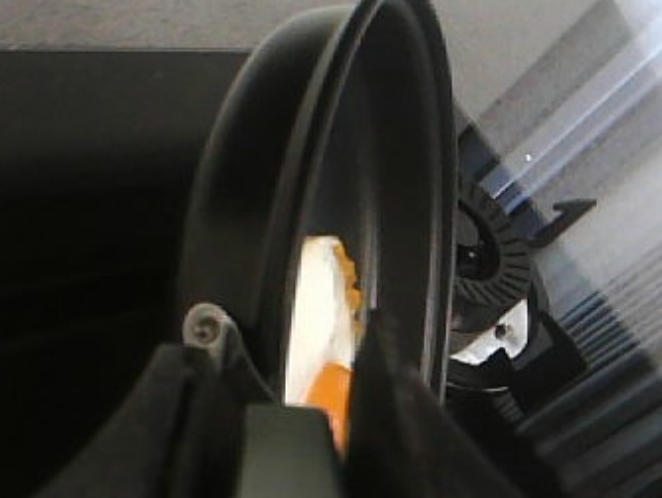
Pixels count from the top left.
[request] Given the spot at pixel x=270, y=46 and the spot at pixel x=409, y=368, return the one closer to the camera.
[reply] The spot at pixel x=409, y=368
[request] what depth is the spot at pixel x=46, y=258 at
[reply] 16.7 inches
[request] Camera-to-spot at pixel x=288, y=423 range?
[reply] 4.2 inches
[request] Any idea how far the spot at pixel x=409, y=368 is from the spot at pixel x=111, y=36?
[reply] 18.9 inches
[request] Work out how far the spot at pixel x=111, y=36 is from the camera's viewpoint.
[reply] 21.9 inches
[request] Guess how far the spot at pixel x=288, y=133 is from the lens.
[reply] 6.6 inches
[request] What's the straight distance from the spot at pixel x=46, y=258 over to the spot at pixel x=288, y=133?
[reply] 11.2 inches
